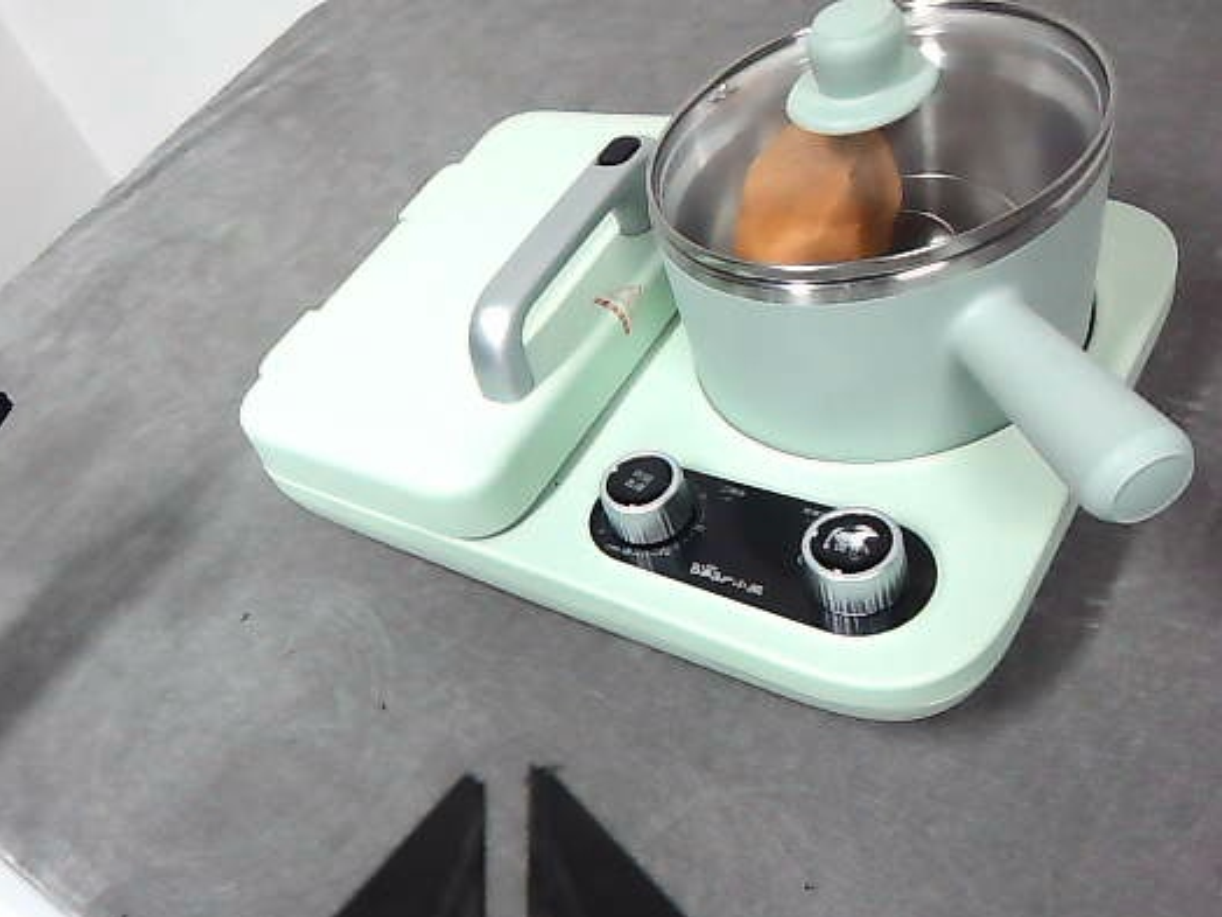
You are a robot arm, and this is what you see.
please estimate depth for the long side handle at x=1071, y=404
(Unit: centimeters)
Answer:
30.5
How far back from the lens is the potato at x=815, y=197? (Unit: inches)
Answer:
14.9
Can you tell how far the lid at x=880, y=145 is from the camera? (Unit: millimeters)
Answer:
378
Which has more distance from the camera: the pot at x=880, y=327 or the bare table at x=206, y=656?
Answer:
bare table
